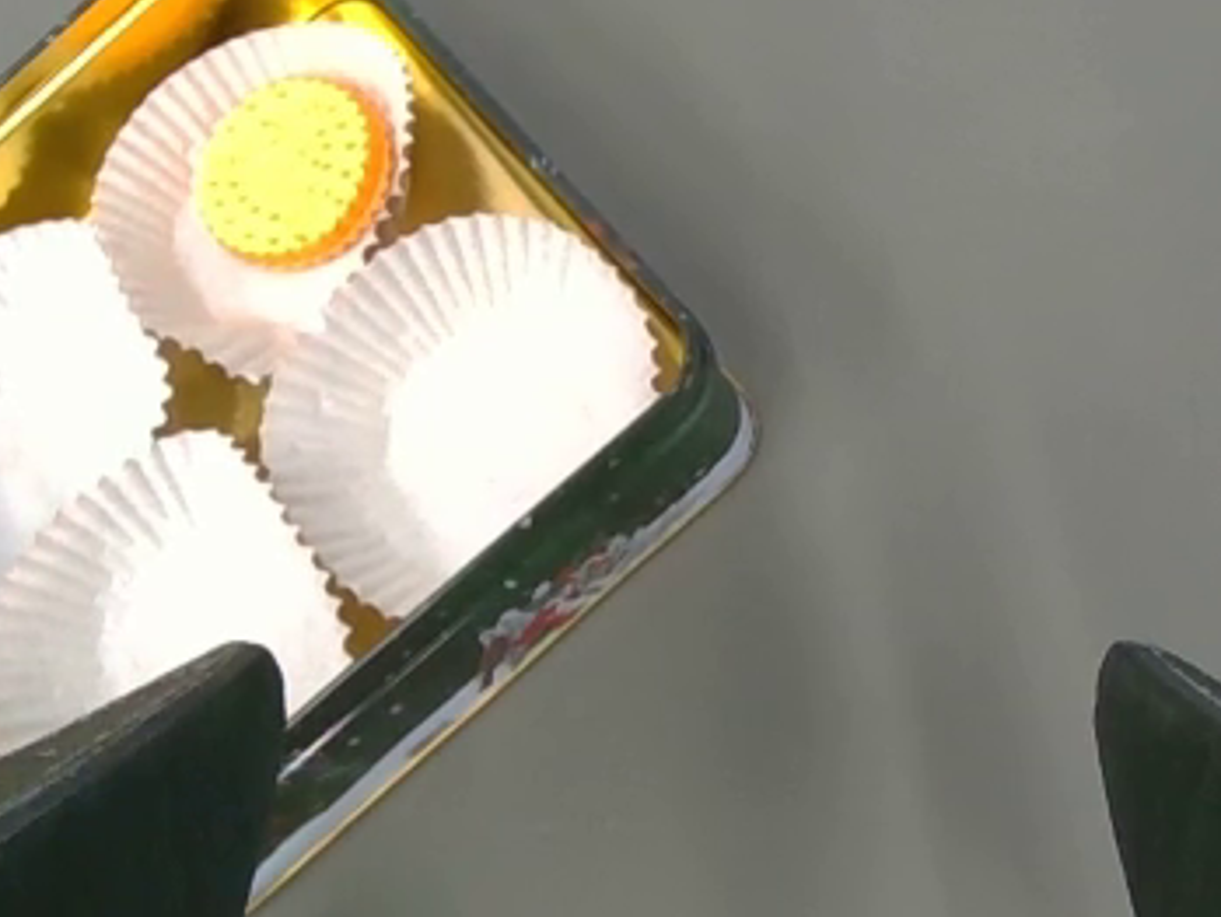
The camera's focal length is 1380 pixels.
To centre the orange round cookie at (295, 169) by extending the frame, which side should I extend, left or right? Left
In the picture, is moving to the orange round cookie from the centre a move away from or towards the left edge? Towards
